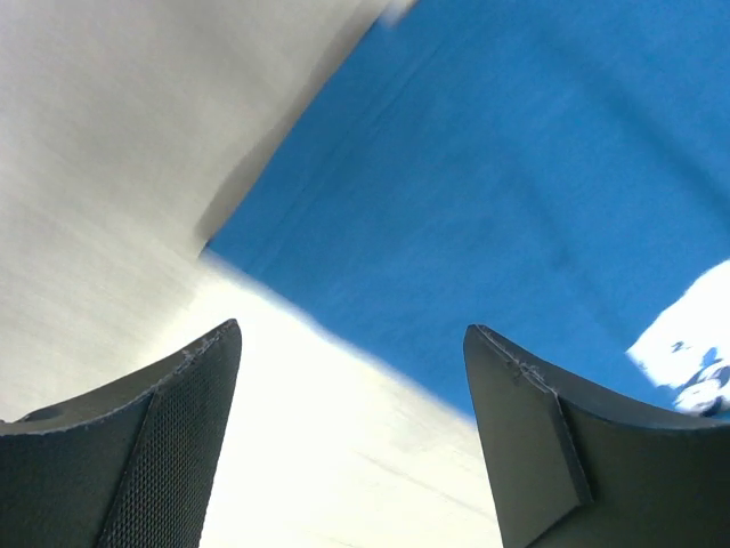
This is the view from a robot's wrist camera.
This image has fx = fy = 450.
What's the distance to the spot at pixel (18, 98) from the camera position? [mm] Approximately 151 millimeters.
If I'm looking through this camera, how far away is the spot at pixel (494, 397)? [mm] Approximately 117 millimeters.
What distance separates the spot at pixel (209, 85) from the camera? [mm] Approximately 167 millimeters.
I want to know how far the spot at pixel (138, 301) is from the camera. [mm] Approximately 191 millimeters.
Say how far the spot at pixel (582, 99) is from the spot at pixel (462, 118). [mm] Approximately 66 millimeters.
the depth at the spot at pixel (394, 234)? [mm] Approximately 216 millimeters.
